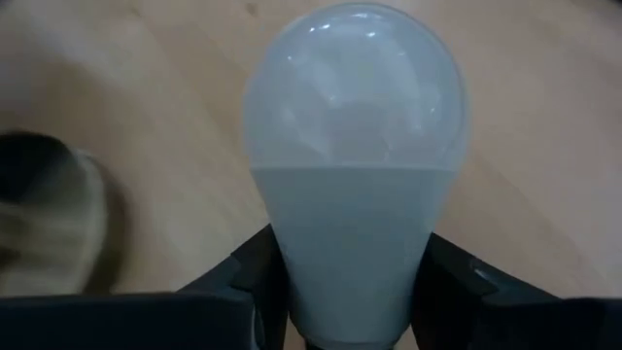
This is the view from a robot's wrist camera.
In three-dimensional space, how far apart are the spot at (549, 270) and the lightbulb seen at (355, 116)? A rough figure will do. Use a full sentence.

As the crow flies, the spot at (549, 270) to the lightbulb seen at (355, 116) is 10 centimeters.

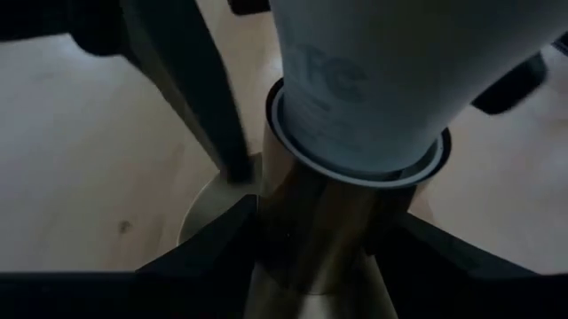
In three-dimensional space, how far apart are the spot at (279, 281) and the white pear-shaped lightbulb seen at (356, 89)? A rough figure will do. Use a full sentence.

As the crow flies, the spot at (279, 281) to the white pear-shaped lightbulb seen at (356, 89) is 8 centimeters.

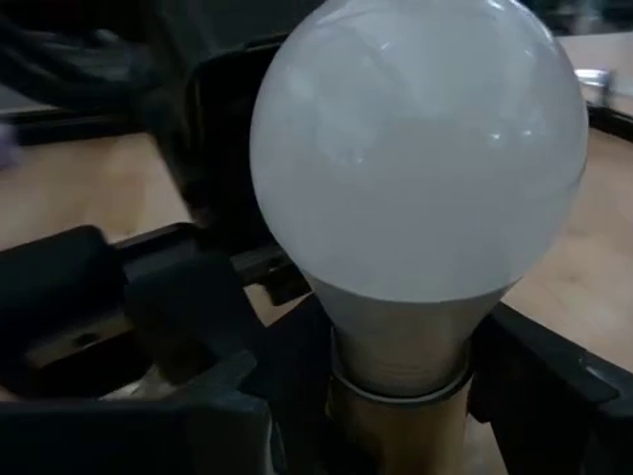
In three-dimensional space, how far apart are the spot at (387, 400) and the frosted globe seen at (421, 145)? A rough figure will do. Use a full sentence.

As the crow flies, the spot at (387, 400) to the frosted globe seen at (421, 145) is 6 centimeters.

